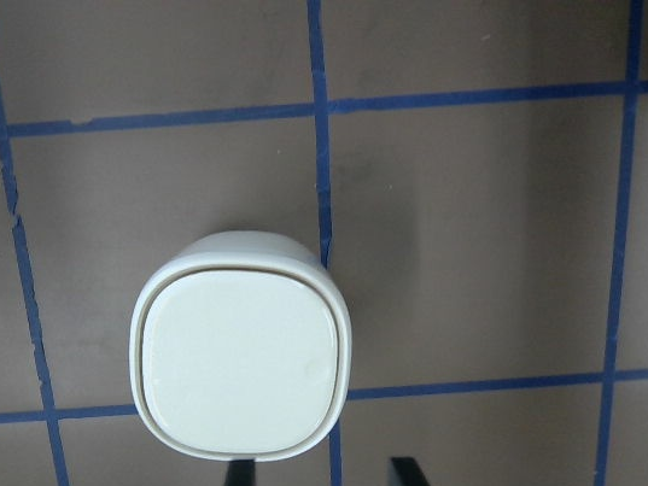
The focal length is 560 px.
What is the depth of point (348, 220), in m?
0.441
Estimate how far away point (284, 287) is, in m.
0.315
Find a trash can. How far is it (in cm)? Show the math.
Position in the image: (241, 369)
Edge pixels: (129, 347), (351, 347)
Size in the image = 351 - 129 = 222 px
Actual size ≈ 12.9 cm
Distance from the camera = focal length * actual size / size in the image = 560 * 12.9 / 222 = 32.5 cm
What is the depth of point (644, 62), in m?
0.413
